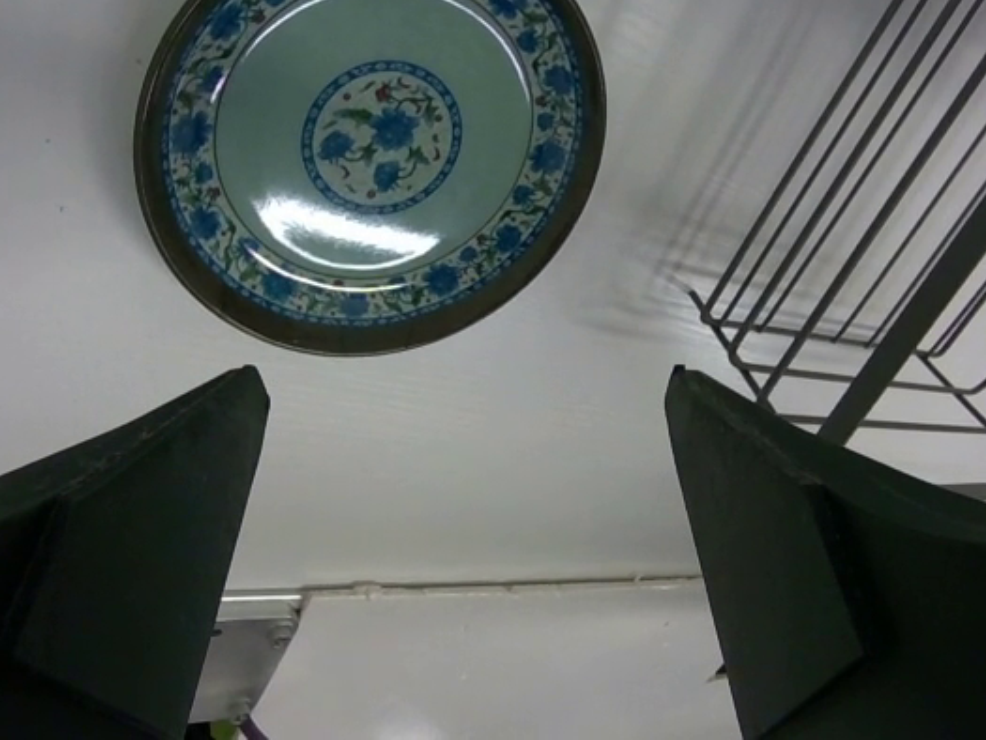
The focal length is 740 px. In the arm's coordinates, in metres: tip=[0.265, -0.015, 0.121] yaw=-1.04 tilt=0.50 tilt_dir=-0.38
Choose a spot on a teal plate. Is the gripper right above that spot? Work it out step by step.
Teal plate: at (369, 139)
Where the gripper would land: (330, 168)
Gap right in the picture ≈ 0.013 m
Gap up in the picture ≈ 0.007 m
Picture right, in the arm's axes = (cos(yaw), sin(yaw)) = (cos(-1.04), sin(-1.04)) = (0.506, -0.862)
Picture up, in the arm's axes = (-sin(yaw), cos(yaw)) = (0.862, 0.506)
Move = gap right · picture right + gap up · picture up = 0.013 · (0.506, -0.862) + 0.007 · (0.862, 0.506) = (0.013, -0.008) m
Goal = tip + move = (0.265, -0.015) + (0.013, -0.008) = (0.278, -0.023) m
Length of the move = √(0.013² + (-0.008)²) = 0.015 m
Lined up (within 0.02 m)? 0.015 < 0.02, so yes
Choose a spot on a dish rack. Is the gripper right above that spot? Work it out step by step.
Dish rack: at (924, 222)
Where the gripper would land: (330, 168)
Gap right in the picture ≈ 0.304 m
Gap up in the picture ≈ -0.086 m
Picture right, in the arm's axes = (cos(yaw), sin(yaw)) = (cos(-1.04), sin(-1.04)) = (0.506, -0.862)
Picture up, in the arm's axes = (-sin(yaw), cos(yaw)) = (0.862, 0.506)
Move = gap right · picture right + gap up · picture up = 0.304 · (0.506, -0.862) + (-0.086) · (0.862, 0.506) = (0.080, -0.306) m
Goal = tip + move = (0.265, -0.015) + (0.080, -0.306) = (0.345, -0.321) m
Length of the move = √(0.080² + (-0.306)²) = 0.316 m
Lined up (within 0.02 m)? 0.316 ≥ 0.02, so no
